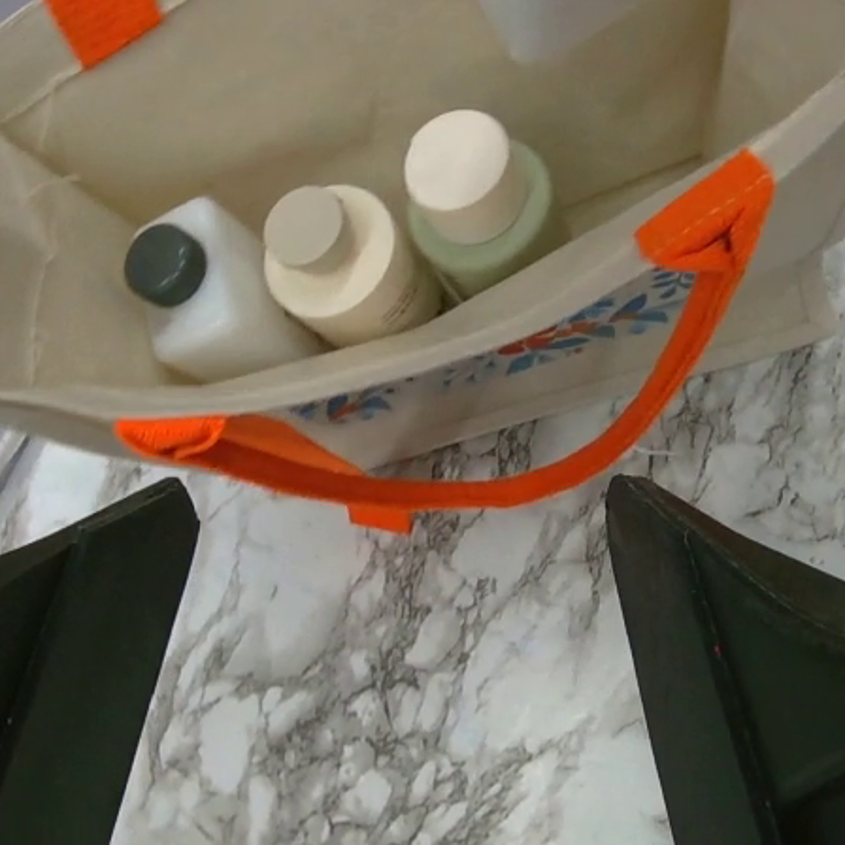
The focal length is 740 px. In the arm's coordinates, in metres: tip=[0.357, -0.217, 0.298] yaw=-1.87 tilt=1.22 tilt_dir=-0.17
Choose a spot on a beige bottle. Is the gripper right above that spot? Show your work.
Beige bottle: pixel (346, 274)
Going straight down, the gripper lands at: (592, 590)
Offset right in the picture ≈ -0.082 m
Offset up in the picture ≈ 0.135 m
Picture right, in the arm's axes = (cos(yaw), sin(yaw)) = (cos(-1.87), sin(-1.87)) = (-0.295, -0.956)
Picture up, in the arm's axes = (-sin(yaw), cos(yaw)) = (0.956, -0.295)
Move = offset right · picture right + offset up · picture up = -0.082 · (-0.295, -0.956) + 0.135 · (0.956, -0.295) = (0.153, 0.039) m
Target = tip + move = (0.357, -0.217) + (0.153, 0.039) = (0.510, -0.178) m
Distance to move = √(0.153² + 0.039²) = 0.158 m
Lined up (within 0.02 m)? 0.158 ≥ 0.02, so no
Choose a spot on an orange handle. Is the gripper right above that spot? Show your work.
Orange handle: pixel (706, 232)
Going straight down, the gripper lands at: (592, 590)
Offset right in the picture ≈ 0.068 m
Offset up in the picture ≈ 0.072 m
Picture right, in the arm's axes = (cos(yaw), sin(yaw)) = (cos(-1.87), sin(-1.87)) = (-0.295, -0.956)
Picture up, in the arm's axes = (-sin(yaw), cos(yaw)) = (0.956, -0.295)
Move = offset right · picture right + offset up · picture up = 0.068 · (-0.295, -0.956) + 0.072 · (0.956, -0.295) = (0.049, -0.086) m
Target = tip + move = (0.357, -0.217) + (0.049, -0.086) = (0.406, -0.303) m
Distance to move = √(0.049² + (-0.086)²) = 0.099 m
Lined up (within 0.02 m)? 0.099 ≥ 0.02, so no
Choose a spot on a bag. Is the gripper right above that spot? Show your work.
Bag: pixel (732, 123)
Going straight down, the gripper lands at: (592, 590)
Offset right in the picture ≈ 0.091 m
Offset up in the picture ≈ 0.178 m
Picture right, in the arm's axes = (cos(yaw), sin(yaw)) = (cos(-1.87), sin(-1.87)) = (-0.295, -0.956)
Picture up, in the arm's axes = (-sin(yaw), cos(yaw)) = (0.956, -0.295)
Move = offset right · picture right + offset up · picture up = 0.091 · (-0.295, -0.956) + 0.178 · (0.956, -0.295) = (0.143, -0.140) m
Target = tip + move = (0.357, -0.217) + (0.143, -0.140) = (0.500, -0.357) m
Distance to move = √(0.143² + (-0.140)²) = 0.200 m
Lined up (within 0.02 m)? 0.200 ≥ 0.02, so no
